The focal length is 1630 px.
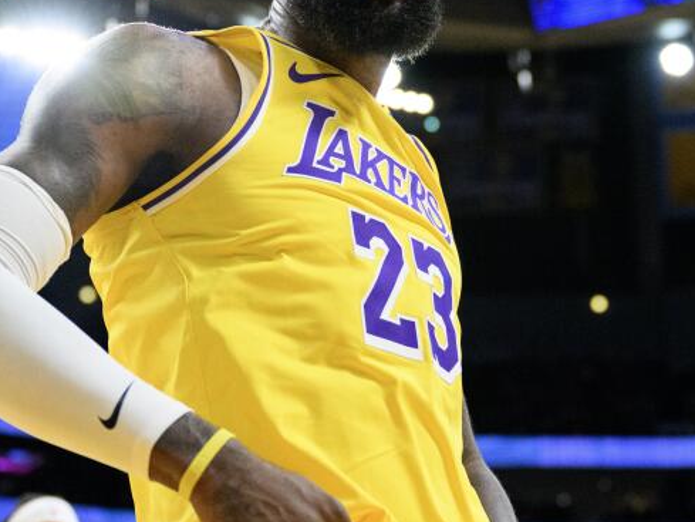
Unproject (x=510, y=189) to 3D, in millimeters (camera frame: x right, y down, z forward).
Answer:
(2680, -1166, 26681)

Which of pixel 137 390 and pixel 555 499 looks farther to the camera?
pixel 555 499

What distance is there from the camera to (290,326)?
230 centimetres

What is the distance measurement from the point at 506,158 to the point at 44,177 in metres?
25.2

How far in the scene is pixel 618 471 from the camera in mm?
30314

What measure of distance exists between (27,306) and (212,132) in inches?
22.8

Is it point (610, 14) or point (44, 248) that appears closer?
point (44, 248)

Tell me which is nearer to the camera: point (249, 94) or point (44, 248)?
point (44, 248)

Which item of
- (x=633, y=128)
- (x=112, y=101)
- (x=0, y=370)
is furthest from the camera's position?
(x=633, y=128)

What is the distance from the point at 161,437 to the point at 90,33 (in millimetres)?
14054

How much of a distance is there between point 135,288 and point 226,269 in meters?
0.17

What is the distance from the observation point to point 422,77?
1972 centimetres

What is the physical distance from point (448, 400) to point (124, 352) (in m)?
0.50

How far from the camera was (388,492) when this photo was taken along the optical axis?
7.42ft

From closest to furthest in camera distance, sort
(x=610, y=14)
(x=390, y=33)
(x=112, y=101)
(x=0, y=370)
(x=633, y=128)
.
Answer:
(x=0, y=370)
(x=112, y=101)
(x=390, y=33)
(x=610, y=14)
(x=633, y=128)

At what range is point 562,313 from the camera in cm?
3266

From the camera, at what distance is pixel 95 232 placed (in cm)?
245

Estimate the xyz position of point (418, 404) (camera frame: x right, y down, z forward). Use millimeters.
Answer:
(104, 211, 2391)

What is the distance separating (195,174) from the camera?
7.82ft

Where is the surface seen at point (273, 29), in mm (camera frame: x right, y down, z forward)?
(-130, -409, 2861)

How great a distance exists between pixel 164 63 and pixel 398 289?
488mm

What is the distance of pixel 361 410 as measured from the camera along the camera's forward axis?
90.1 inches

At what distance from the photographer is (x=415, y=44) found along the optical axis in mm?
2842
